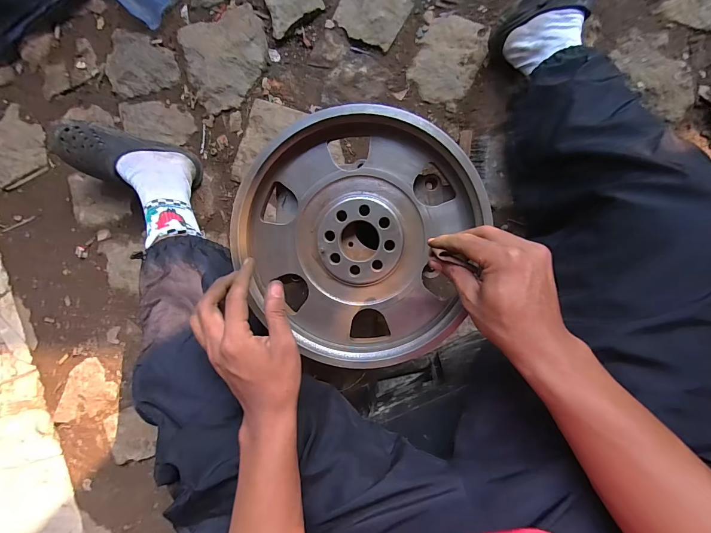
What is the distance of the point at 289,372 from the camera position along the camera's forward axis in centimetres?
32.5

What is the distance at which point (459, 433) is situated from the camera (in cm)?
39.4

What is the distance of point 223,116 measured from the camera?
73.1cm

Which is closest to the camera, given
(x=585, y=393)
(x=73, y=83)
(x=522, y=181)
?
(x=585, y=393)

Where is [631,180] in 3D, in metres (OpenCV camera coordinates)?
(0.307, -0.096, 0.380)

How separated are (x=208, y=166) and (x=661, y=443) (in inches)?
31.77

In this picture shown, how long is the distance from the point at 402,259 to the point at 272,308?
17.6 centimetres

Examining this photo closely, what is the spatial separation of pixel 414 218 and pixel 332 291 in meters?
0.139

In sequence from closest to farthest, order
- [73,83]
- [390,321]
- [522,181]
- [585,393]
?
[585,393]
[390,321]
[522,181]
[73,83]

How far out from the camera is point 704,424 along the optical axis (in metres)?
0.302

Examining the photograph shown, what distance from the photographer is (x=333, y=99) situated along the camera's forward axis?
0.713 meters

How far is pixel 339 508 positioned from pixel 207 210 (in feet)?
2.052

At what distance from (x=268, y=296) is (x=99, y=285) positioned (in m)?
0.706

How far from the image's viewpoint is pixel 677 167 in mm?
349

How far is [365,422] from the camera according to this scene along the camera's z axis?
436 millimetres

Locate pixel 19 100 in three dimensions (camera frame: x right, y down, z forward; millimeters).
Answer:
(-777, -385, 789)

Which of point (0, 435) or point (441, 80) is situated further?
point (0, 435)

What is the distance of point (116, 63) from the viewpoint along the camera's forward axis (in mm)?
744

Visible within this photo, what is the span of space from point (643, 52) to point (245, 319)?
0.817 meters

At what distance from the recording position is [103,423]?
760 millimetres

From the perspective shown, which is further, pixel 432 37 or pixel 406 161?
pixel 432 37

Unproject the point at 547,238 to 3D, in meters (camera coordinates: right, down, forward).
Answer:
(0.262, -0.039, 0.466)

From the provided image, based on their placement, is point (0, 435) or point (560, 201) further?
point (0, 435)
